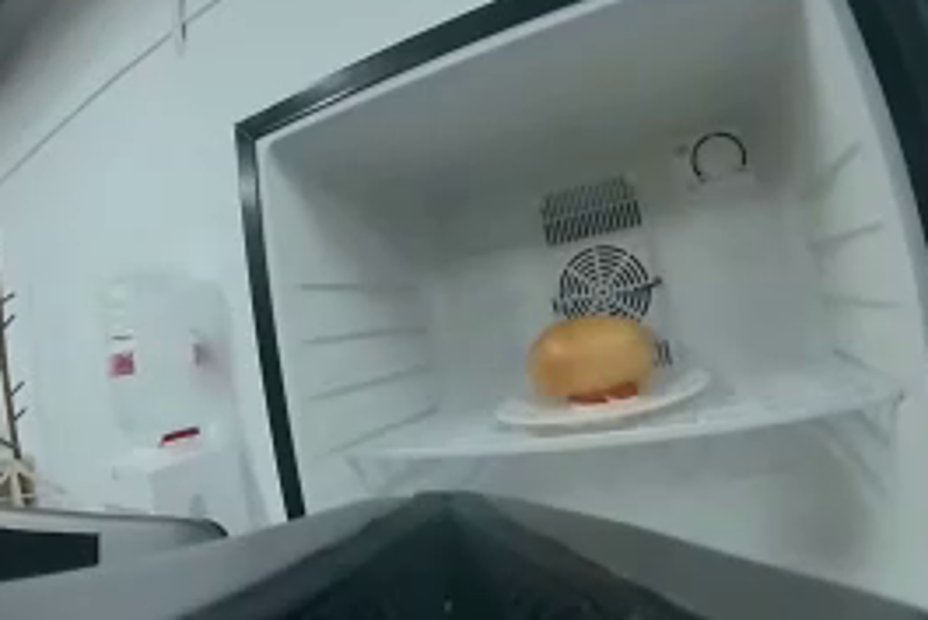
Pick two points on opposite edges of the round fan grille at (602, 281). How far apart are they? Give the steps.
Real size ~ 8.6 cm
Edge pixels: (558, 281), (656, 281)
Apparent size = 656 - 558 = 98 px
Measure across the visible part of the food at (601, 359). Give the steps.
Real size ~ 8.9 cm
Edge pixels: (530, 359), (656, 359)
Apparent size = 656 - 530 = 126 px
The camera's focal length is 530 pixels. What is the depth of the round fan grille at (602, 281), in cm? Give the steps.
Distance from the camera = focal length * real size / apparent size = 530 * 8.6 / 98 = 46.5 cm
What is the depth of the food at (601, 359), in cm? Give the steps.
Distance from the camera = focal length * real size / apparent size = 530 * 8.9 / 126 = 37.4 cm
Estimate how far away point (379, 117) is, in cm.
35.6
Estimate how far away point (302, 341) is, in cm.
36.1
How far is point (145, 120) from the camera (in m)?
1.544
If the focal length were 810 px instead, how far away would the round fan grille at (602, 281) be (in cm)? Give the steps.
Distance from the camera = focal length * real size / apparent size = 810 * 8.6 / 98 = 71.1 cm
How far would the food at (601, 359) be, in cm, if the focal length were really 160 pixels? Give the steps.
Distance from the camera = focal length * real size / apparent size = 160 * 8.9 / 126 = 11.3 cm
